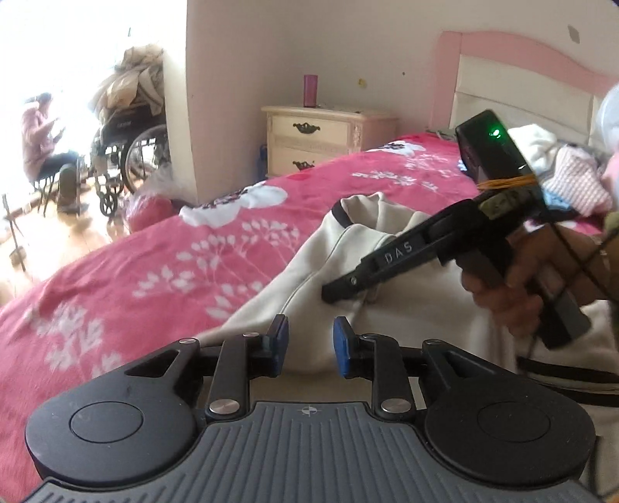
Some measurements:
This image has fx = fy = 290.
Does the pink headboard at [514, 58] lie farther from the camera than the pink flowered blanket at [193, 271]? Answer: Yes
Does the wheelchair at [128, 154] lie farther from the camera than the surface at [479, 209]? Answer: Yes
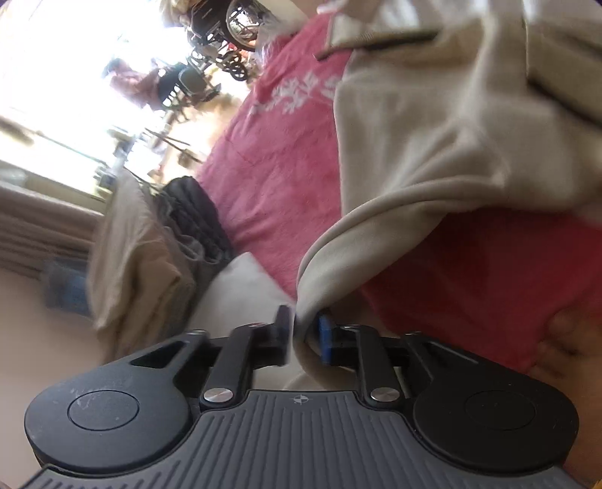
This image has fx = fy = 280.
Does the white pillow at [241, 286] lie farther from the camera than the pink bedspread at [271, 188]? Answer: No
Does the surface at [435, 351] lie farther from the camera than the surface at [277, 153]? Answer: No
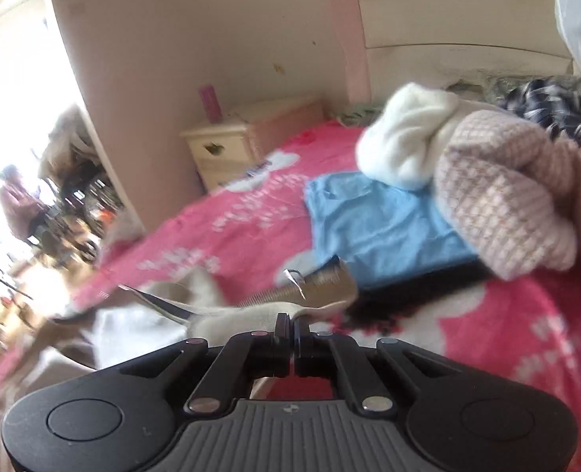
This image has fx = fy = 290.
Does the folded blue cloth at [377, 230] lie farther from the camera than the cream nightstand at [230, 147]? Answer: No
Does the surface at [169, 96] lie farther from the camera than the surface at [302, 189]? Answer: Yes
